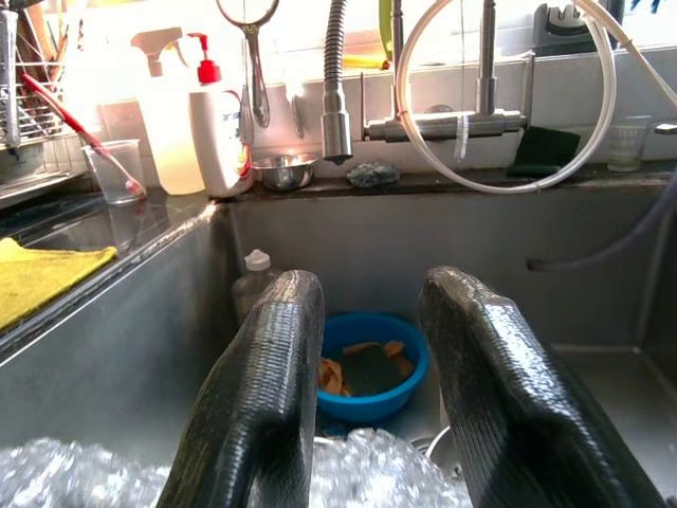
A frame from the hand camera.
(1) width of the steel bowl seen at column 282, row 174 less than 3 cm? Reply YES or NO.
Solution: NO
(2) To get the steel bowl seen at column 282, row 174 to the blue bowl seen at column 365, row 327, which way does it have to go in the frame: down or up?
Solution: Down
